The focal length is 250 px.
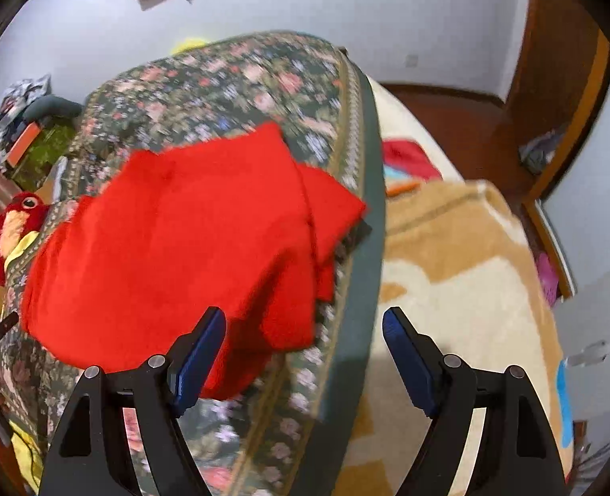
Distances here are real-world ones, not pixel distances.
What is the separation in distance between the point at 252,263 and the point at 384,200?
13.9 cm

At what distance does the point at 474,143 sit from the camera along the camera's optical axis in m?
0.98

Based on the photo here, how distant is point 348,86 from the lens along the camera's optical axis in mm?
369

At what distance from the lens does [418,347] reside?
77 mm

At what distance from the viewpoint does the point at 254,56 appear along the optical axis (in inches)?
14.21

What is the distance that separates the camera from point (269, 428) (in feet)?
0.41

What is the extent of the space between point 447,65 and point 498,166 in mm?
769

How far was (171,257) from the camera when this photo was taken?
0.17 m

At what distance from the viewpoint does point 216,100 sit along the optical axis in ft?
1.14

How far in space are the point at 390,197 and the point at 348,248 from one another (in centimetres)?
7.4

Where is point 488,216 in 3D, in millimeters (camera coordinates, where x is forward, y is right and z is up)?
(198, 186, 32)

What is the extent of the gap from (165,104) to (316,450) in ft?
2.01

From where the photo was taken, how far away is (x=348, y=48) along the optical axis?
1007 mm

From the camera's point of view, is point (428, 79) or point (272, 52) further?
point (428, 79)

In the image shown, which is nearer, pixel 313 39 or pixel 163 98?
pixel 163 98

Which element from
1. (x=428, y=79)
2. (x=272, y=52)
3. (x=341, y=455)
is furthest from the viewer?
(x=428, y=79)

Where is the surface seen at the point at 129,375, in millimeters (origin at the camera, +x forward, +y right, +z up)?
(60, -60, -44)
